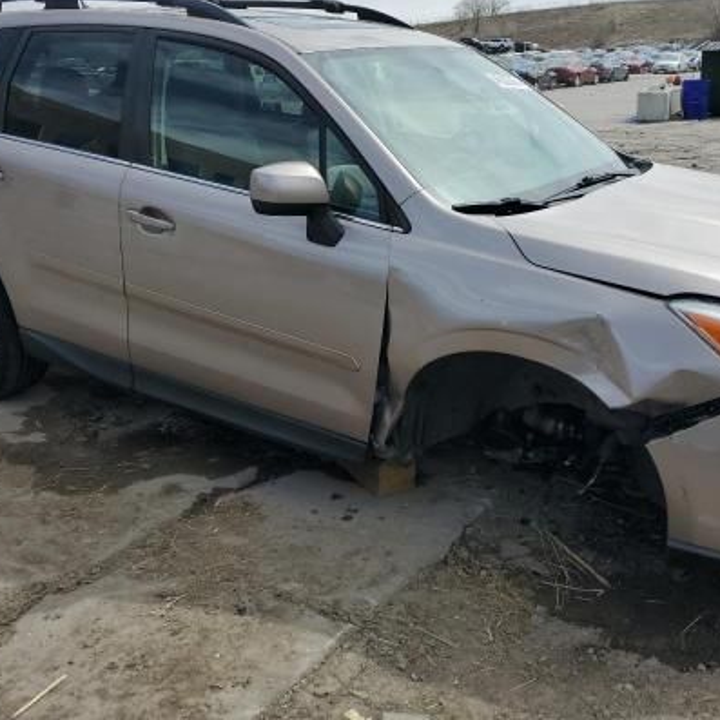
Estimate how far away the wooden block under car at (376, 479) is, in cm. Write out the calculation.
Opposite edges: (346, 470), (416, 470)
Real size ~ 27.5 cm
Size in the image = 416 - 346 = 70 px
Focal length ~ 950 px
Distance = focal length * real size / size in the image = 950 * 27.5 / 70 = 373.2 cm
